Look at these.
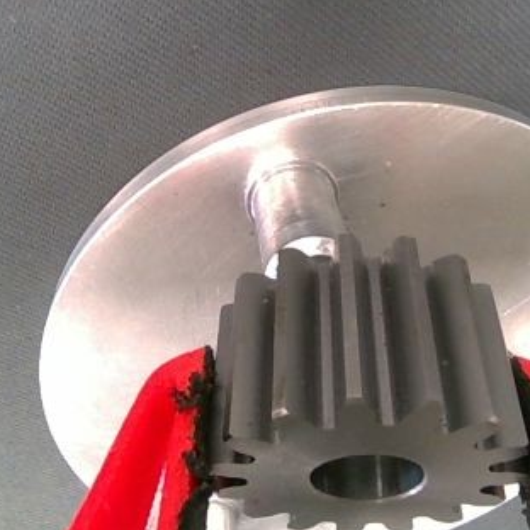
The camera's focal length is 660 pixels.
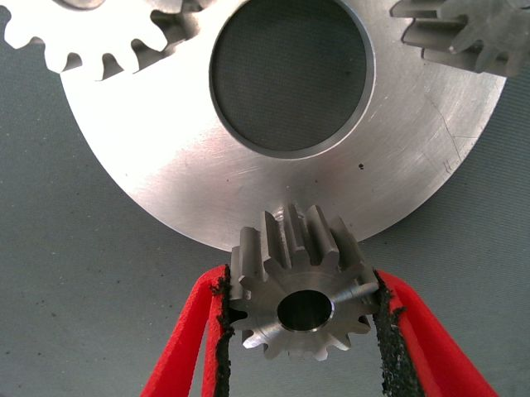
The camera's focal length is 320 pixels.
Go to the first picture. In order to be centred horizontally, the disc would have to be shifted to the left.
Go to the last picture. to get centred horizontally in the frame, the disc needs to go right.
